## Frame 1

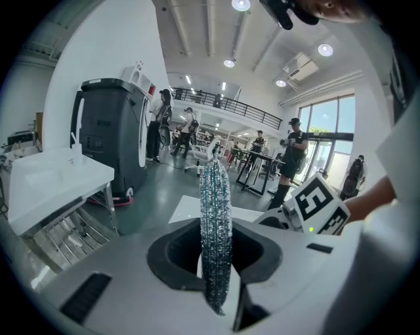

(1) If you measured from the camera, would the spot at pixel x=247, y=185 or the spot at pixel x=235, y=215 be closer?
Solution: The spot at pixel x=235, y=215
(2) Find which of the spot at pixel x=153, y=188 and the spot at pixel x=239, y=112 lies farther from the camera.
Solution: The spot at pixel x=239, y=112
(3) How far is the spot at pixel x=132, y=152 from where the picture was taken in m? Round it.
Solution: 0.8 m
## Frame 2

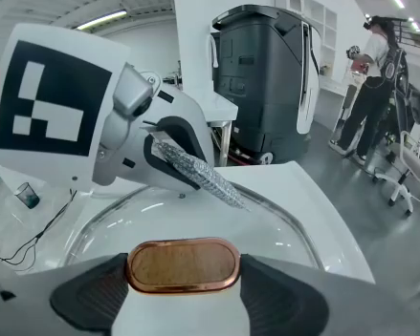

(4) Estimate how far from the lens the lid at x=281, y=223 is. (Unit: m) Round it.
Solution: 0.2 m
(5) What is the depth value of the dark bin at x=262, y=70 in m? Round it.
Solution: 0.8 m
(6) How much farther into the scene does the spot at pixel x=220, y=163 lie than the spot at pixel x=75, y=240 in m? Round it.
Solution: 0.7 m
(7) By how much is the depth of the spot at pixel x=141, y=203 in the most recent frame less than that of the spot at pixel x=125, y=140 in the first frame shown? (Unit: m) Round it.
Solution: 0.5 m
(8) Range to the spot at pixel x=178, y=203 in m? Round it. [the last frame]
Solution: 0.2 m
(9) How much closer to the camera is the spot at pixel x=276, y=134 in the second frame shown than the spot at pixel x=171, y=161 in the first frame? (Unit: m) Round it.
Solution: 1.5 m
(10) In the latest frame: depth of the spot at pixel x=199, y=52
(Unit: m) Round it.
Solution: 1.0 m
